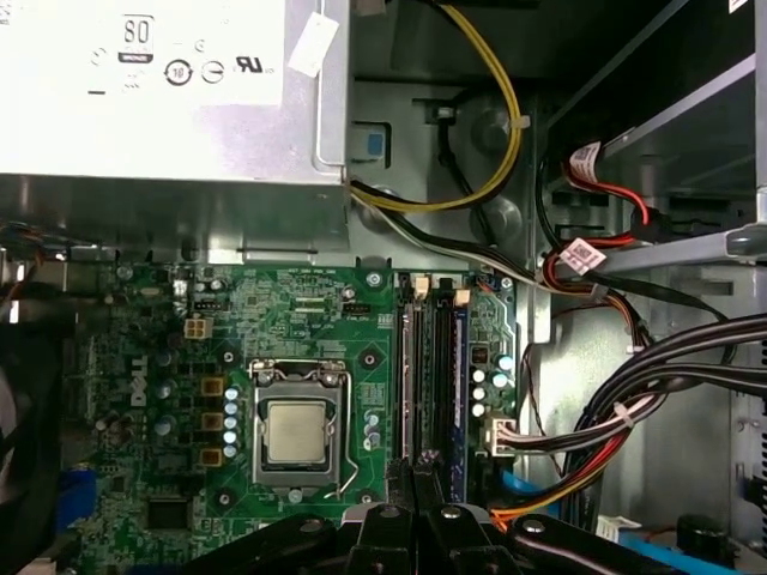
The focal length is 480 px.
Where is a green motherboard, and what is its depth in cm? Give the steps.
Pixel: (235, 389)
Edges: (83, 419), (399, 419)
Size in the image = 399 - 83 = 316 px
True size: about 16.6 cm
Distance = focal length * true size / size in the image = 480 * 16.6 / 316 = 25.2 cm
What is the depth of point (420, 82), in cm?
27.4
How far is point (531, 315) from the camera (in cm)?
26.9
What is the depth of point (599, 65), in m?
0.238
